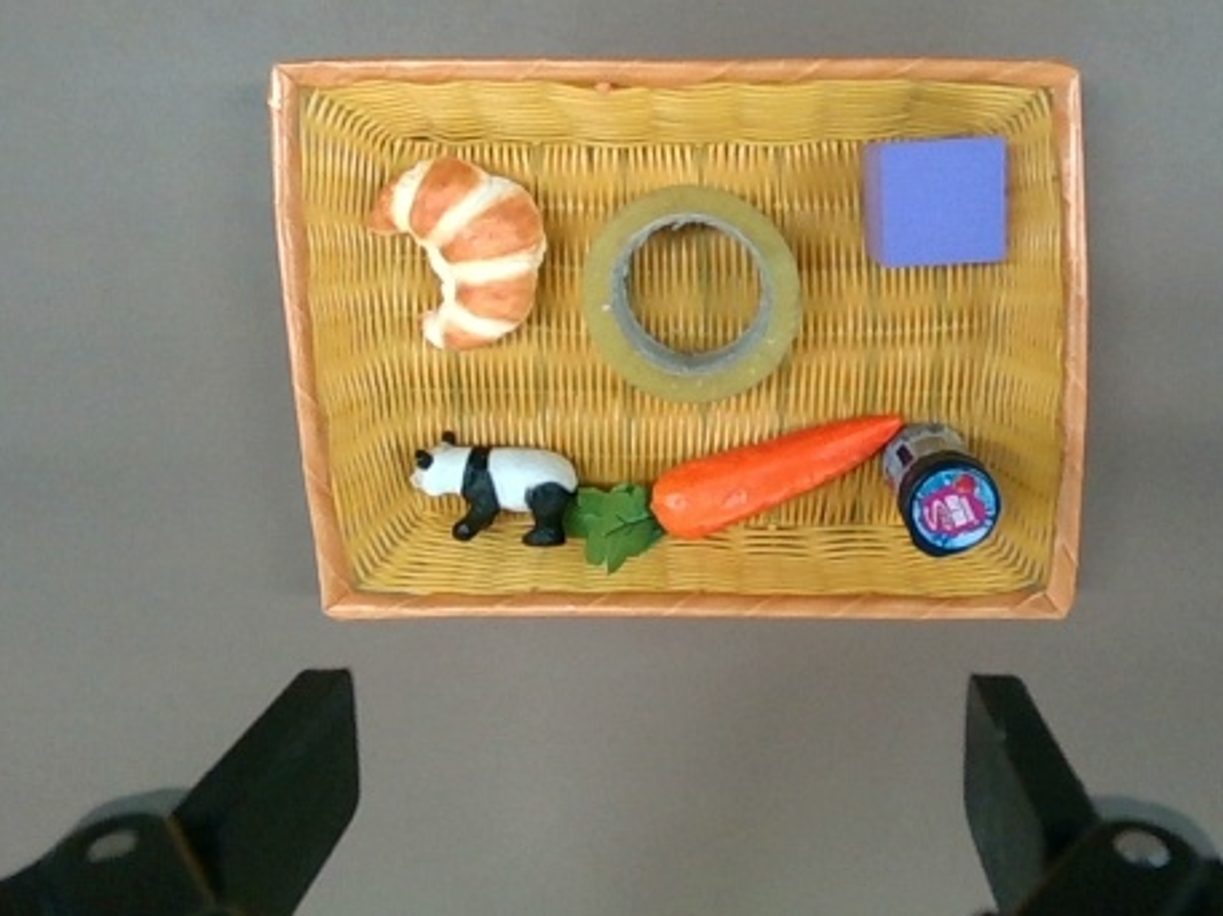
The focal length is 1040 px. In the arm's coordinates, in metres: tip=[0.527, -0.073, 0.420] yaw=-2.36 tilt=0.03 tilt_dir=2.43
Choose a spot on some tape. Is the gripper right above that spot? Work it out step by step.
Tape: at (673, 373)
Going straight down, the gripper lands at: (705, 375)
Error right in the picture ≈ -0.017 m
Error up in the picture ≈ 0.003 m
Picture right, in the arm's axes = (cos(yaw), sin(yaw)) = (cos(-2.36), sin(-2.36)) = (-0.710, -0.704)
Picture up, in the arm's axes = (-sin(yaw), cos(yaw)) = (0.704, -0.710)
Move = error right × picture right + error up × picture up = -0.017 × (-0.710, -0.704) + 0.003 × (0.704, -0.710) = (0.014, 0.010) m
New position = tip + move = (0.527, -0.073) + (0.014, 0.010) = (0.541, -0.063) m
Distance to move = √(0.014² + 0.010²) = 0.017 m
Lined up (within 0.02 m)? 0.017 < 0.02, so yes
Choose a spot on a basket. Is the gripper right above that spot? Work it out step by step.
Basket: at (975, 346)
Going straight down, the gripper lands at: (705, 375)
Error right in the picture ≈ 0.150 m
Error up in the picture ≈ 0.008 m
Picture right, in the arm's axes = (cos(yaw), sin(yaw)) = (cos(-2.36), sin(-2.36)) = (-0.710, -0.704)
Picture up, in the arm's axes = (-sin(yaw), cos(yaw)) = (0.704, -0.710)
Move = error right × picture right + error up × picture up = 0.150 × (-0.710, -0.704) + 0.008 × (0.704, -0.710) = (-0.101, -0.111) m
New position = tip + move = (0.527, -0.073) + (-0.101, -0.111) = (0.426, -0.184) m
Distance to move = √((-0.101)² + (-0.111)²) = 0.150 m
Lined up (within 0.02 m)? 0.150 ≥ 0.02, so no
